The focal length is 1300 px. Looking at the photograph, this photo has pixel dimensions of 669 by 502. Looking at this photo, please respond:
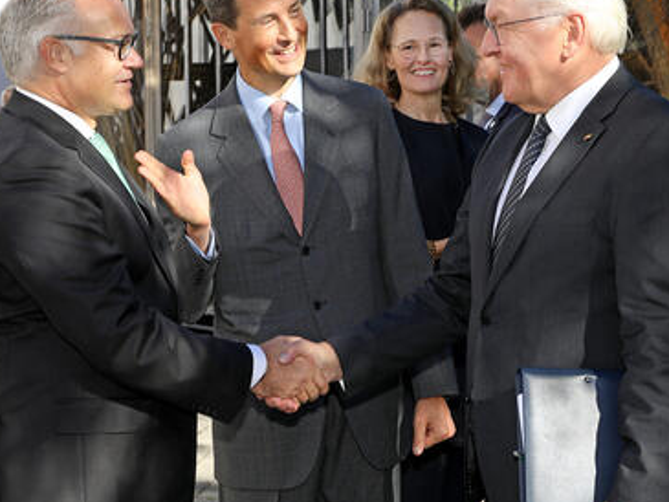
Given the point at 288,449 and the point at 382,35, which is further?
the point at 382,35

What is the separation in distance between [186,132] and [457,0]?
10.8 m

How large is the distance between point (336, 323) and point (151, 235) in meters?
0.75

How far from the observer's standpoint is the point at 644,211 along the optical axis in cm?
269

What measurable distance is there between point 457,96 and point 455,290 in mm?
1402

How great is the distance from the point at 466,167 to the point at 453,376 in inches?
45.0

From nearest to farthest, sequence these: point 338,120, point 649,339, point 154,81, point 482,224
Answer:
point 649,339
point 482,224
point 338,120
point 154,81

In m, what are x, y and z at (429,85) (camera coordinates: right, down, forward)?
(0.35, -0.60, 4.72)

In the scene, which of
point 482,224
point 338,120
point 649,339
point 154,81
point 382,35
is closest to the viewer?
point 649,339

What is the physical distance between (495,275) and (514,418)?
0.33 meters

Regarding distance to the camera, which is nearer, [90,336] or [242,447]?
[90,336]

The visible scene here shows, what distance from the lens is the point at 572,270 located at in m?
2.81

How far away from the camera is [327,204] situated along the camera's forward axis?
363cm

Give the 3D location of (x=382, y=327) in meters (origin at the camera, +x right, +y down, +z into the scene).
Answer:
(0.13, 0.21, 3.56)

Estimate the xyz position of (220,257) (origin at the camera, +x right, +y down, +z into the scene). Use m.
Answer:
(-0.32, 0.02, 3.62)

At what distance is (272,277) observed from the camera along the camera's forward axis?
359cm

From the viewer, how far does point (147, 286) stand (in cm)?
302

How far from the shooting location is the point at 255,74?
379cm

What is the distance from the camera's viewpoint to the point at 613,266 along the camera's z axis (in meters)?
2.78

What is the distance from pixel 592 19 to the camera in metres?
2.89

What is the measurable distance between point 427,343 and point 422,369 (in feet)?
0.54

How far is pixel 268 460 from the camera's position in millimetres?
3487

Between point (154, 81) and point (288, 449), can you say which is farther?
point (154, 81)
